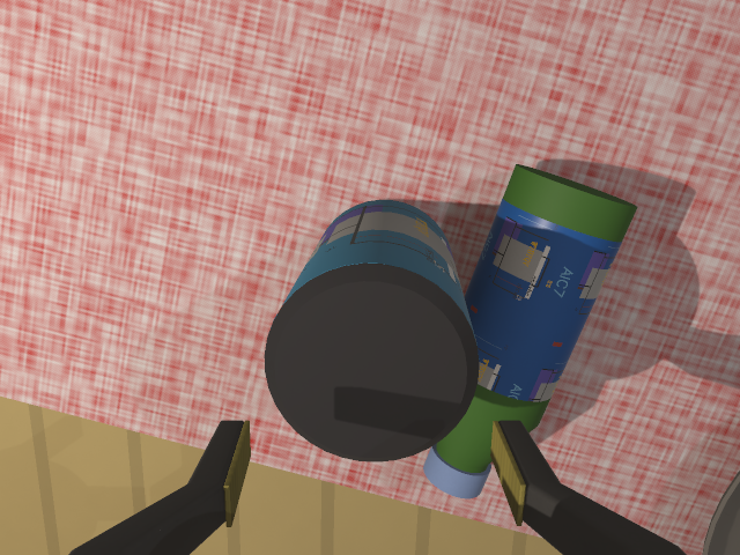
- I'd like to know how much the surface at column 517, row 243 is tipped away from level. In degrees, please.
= 44
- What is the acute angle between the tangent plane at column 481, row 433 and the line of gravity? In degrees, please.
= 65
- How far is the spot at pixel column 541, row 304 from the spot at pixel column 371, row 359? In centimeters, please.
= 9.5
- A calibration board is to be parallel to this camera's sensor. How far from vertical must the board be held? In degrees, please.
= 73
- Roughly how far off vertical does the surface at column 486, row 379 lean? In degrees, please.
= 67
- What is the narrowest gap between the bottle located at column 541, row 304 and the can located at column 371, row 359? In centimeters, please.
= 0.4
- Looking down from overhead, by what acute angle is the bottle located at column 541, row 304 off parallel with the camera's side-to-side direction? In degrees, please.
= 72
